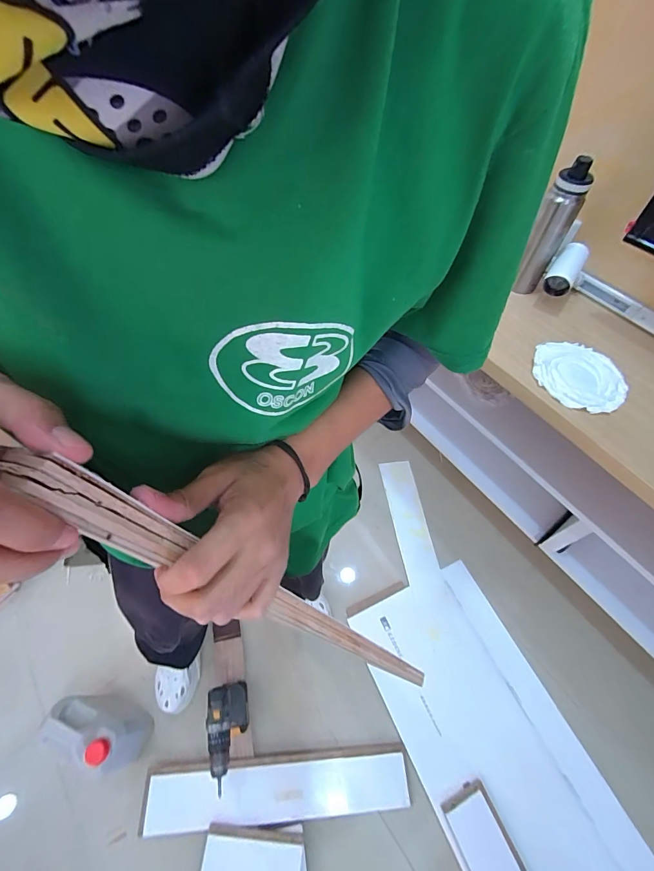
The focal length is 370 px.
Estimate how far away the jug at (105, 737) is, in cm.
88.7
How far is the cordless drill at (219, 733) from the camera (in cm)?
89.5
